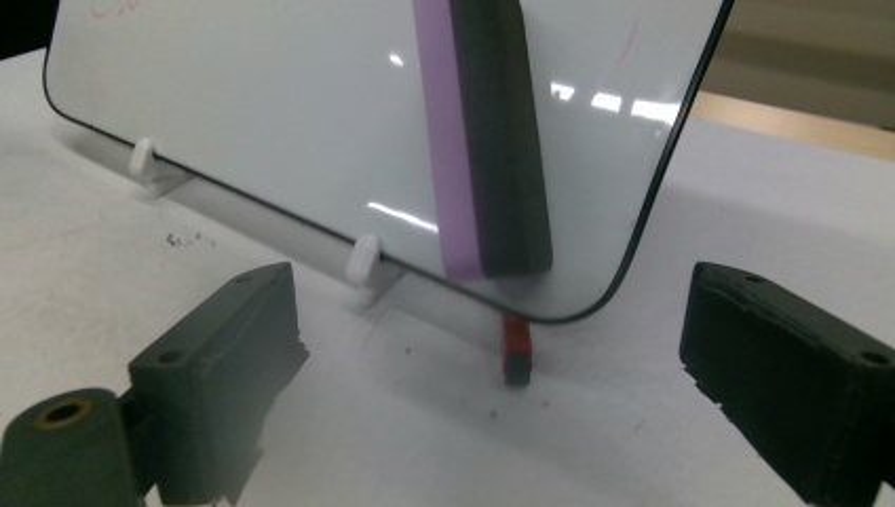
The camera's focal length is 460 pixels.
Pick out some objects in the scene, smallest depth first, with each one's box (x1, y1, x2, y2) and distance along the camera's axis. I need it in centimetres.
1. purple black whiteboard eraser: [414, 0, 553, 279], 14.4 cm
2. white plastic hook: [346, 234, 403, 308], 20.9 cm
3. small whiteboard: [44, 0, 732, 321], 22.1 cm
4. white plastic hook: [129, 137, 190, 196], 27.9 cm

